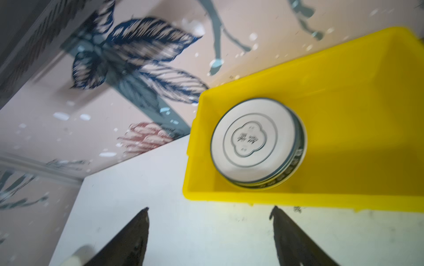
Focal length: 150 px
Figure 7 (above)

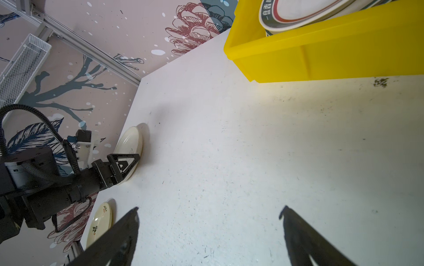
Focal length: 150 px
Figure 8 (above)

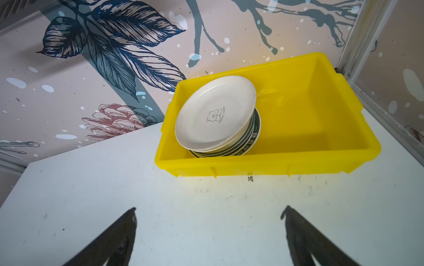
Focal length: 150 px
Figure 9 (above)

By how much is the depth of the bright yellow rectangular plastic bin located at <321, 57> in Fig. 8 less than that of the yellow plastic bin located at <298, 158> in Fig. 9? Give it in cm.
4.6
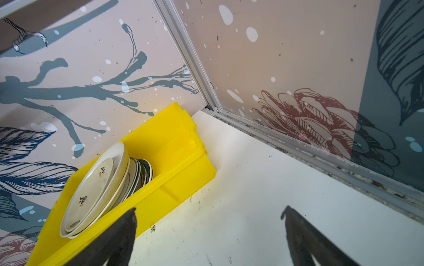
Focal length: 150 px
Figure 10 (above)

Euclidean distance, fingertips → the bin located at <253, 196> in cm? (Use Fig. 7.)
13.6
